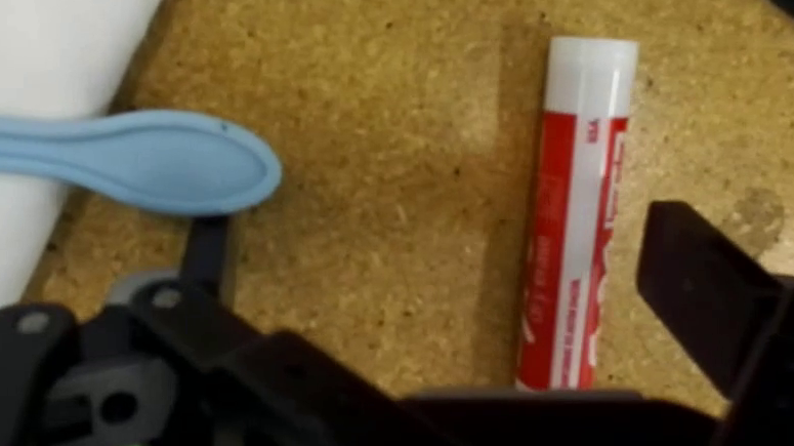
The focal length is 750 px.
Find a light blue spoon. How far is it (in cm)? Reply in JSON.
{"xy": [181, 163], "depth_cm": 14.2}
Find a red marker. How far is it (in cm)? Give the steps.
Position in the image: (591, 64)
Endpoints: (536, 210), (613, 219)
Span in the image = √((613 − 536)² + (219 − 210)²) = 78 px
Real span ≈ 1.6 cm
Distance = focal length × real span ÷ span in the image = 750 × 1.6 ÷ 78 = 15.4 cm
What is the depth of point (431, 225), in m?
0.169
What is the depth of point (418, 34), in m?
0.161
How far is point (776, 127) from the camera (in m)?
0.187
